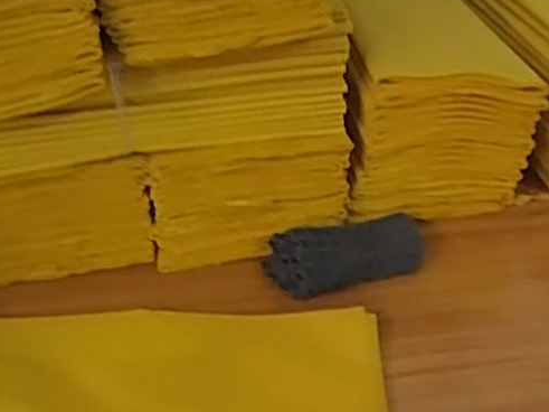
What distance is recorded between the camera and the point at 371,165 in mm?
557

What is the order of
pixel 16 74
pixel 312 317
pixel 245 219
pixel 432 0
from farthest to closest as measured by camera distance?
pixel 432 0, pixel 245 219, pixel 312 317, pixel 16 74

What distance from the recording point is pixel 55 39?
434mm

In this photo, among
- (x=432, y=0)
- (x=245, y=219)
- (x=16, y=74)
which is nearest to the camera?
(x=16, y=74)

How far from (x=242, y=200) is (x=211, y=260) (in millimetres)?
50

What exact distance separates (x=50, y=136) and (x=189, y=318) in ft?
0.50

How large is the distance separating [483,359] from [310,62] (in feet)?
0.74

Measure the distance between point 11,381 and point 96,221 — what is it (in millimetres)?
126

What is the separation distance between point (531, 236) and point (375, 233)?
0.13 meters

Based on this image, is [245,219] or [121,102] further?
[245,219]

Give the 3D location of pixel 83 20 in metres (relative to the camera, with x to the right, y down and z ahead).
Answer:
(-0.109, -0.106, 0.433)

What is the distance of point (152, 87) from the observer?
0.50 m

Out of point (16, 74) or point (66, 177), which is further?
point (66, 177)

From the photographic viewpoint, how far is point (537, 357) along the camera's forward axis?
0.47m

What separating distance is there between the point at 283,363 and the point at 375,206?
0.17m

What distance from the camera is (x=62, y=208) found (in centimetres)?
52.7

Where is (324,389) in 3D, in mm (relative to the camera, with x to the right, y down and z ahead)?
(30, 108, 446)

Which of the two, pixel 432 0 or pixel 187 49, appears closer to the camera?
pixel 187 49

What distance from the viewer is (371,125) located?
0.54m

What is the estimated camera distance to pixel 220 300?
1.744 ft

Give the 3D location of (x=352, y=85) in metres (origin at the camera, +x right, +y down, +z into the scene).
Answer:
(0.059, -0.091, 0.562)

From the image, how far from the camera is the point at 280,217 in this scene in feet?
1.83

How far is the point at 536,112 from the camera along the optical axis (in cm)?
54.6
